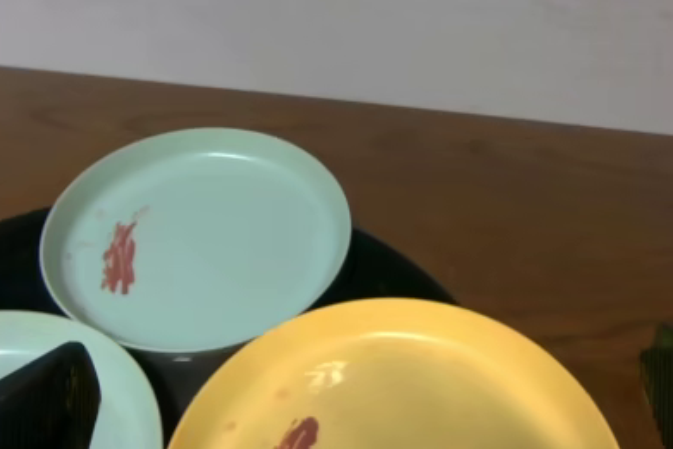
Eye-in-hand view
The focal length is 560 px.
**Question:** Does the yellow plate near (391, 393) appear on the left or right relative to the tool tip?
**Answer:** right

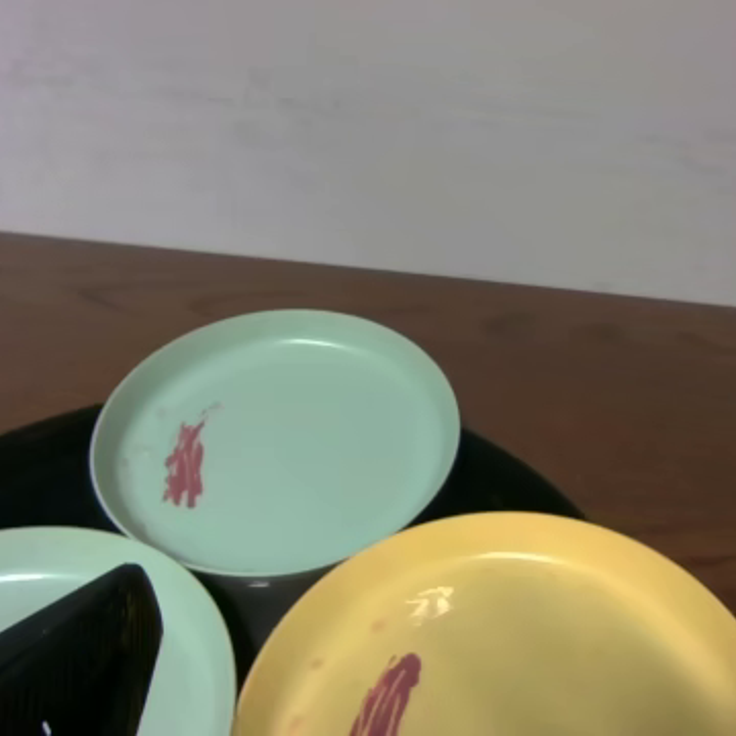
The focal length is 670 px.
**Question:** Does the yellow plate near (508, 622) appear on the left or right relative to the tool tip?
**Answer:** right

